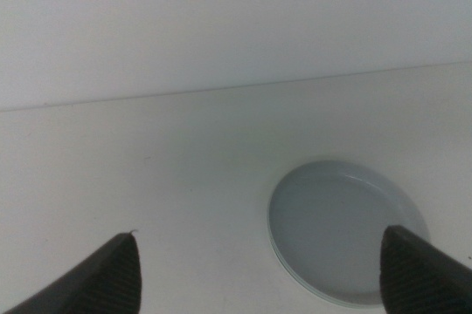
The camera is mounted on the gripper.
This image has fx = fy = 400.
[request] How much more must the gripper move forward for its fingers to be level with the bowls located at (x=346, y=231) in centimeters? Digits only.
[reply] 31.7
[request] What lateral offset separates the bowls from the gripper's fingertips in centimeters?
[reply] right 11.7
